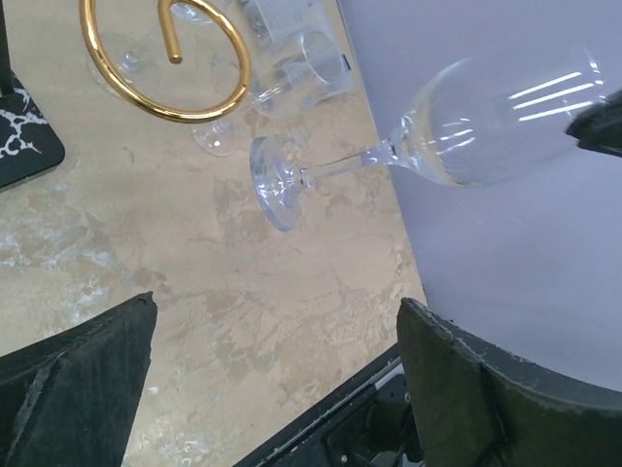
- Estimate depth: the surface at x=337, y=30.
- ~754 millimeters.
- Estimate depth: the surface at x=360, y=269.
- ~647 millimeters.
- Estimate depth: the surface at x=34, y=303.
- ~329 millimeters.
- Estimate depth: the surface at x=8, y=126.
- ~325 millimeters.
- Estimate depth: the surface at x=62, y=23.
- ~394 millimeters.
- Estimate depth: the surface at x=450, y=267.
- ~789 millimeters.
